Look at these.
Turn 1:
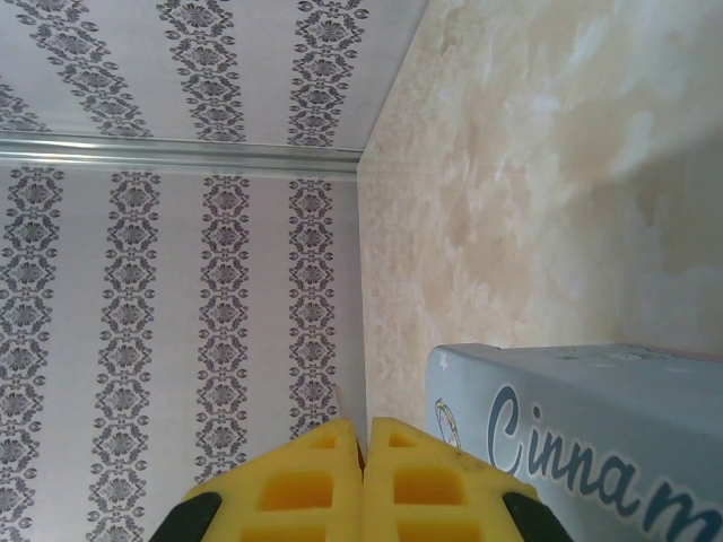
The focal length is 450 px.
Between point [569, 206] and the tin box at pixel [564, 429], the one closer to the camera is the tin box at pixel [564, 429].
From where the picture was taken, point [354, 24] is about 451 millimeters away.
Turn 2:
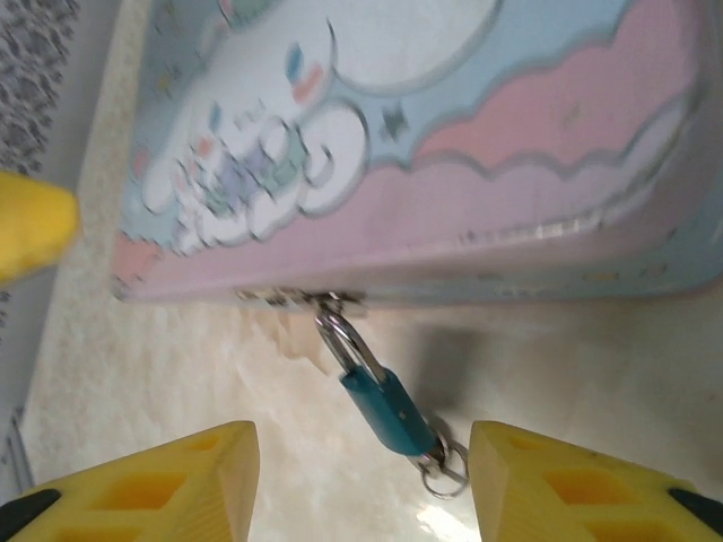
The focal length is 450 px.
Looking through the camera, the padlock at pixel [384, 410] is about 124 millimeters away.
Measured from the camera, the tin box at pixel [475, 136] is 59 millimeters away.
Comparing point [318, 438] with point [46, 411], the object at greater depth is point [46, 411].
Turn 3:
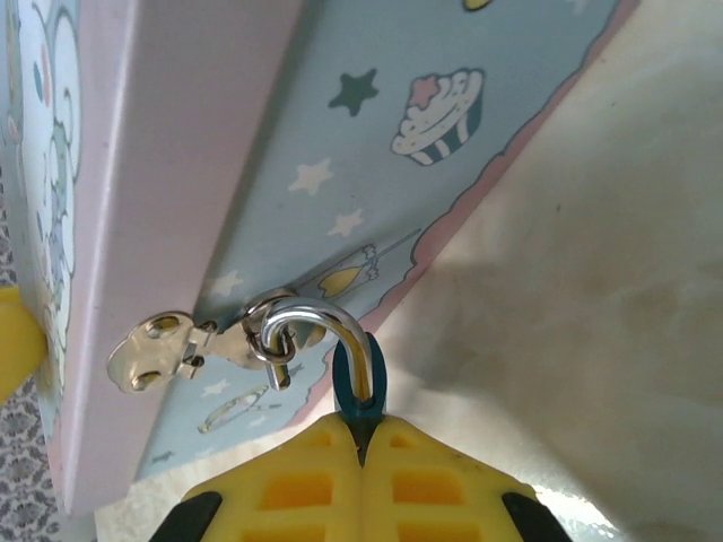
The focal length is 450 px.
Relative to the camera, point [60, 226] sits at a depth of 73 millimeters.
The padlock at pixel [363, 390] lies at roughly 90 millimeters from the camera.
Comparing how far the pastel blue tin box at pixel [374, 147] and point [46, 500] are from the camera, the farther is point [46, 500].
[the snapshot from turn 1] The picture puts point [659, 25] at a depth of 150 millimeters.
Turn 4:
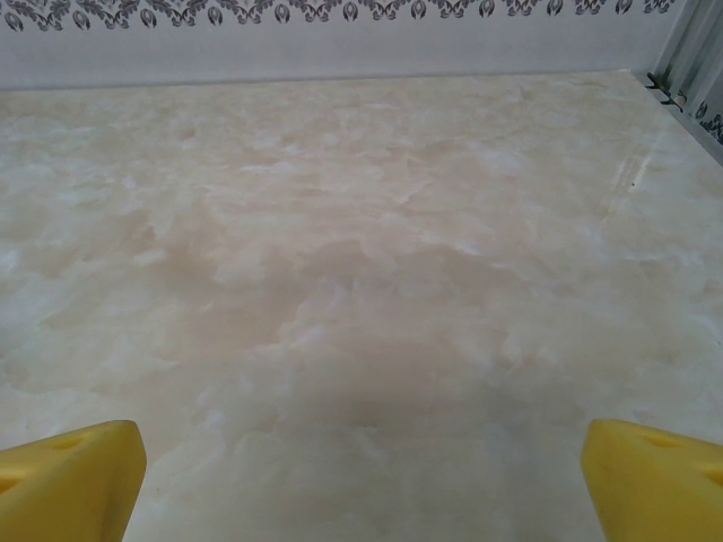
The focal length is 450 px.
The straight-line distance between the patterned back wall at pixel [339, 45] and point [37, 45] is 276 millimeters.
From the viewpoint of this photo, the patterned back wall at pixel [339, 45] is 409 millimeters away.
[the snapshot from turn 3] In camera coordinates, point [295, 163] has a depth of 63 millimeters.
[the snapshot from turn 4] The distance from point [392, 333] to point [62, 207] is 227 millimeters.
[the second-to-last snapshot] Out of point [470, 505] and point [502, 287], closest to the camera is point [470, 505].
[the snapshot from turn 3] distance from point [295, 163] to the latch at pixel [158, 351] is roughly 41 millimeters
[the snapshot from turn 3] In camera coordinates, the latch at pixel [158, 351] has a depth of 76 millimeters.
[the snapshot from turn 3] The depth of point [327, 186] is 70 millimeters.
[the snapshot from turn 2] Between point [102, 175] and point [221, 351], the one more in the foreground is point [221, 351].
